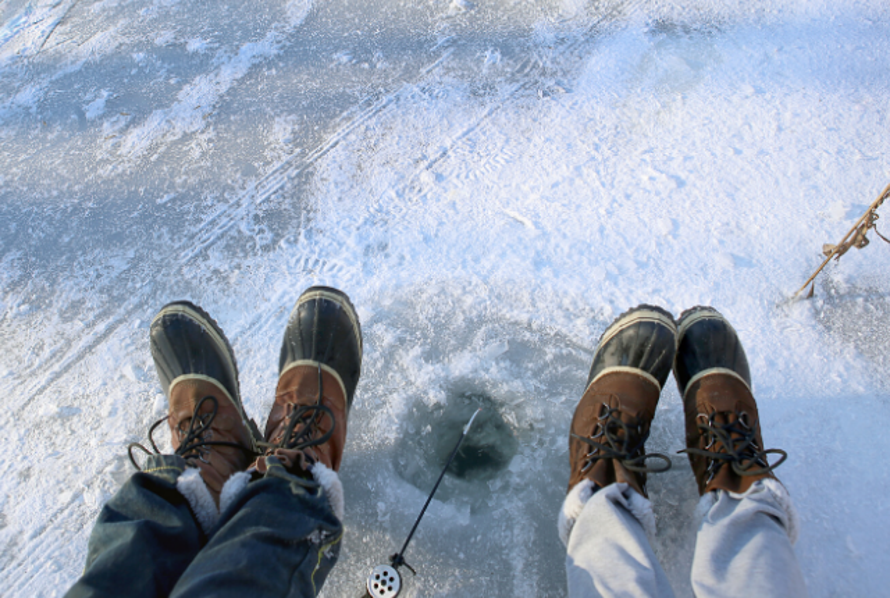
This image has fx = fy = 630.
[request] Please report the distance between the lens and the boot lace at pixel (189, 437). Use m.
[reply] 0.776 m.
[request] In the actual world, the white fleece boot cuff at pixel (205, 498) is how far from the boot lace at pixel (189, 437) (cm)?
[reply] 12.3 cm.
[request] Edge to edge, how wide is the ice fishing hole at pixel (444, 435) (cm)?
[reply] 16.2 cm.
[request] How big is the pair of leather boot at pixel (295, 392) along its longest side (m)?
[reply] 0.322 m.
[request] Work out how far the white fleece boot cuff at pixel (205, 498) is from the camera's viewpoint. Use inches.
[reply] 26.6 in.
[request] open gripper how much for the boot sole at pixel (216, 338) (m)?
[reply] 0.105 m.
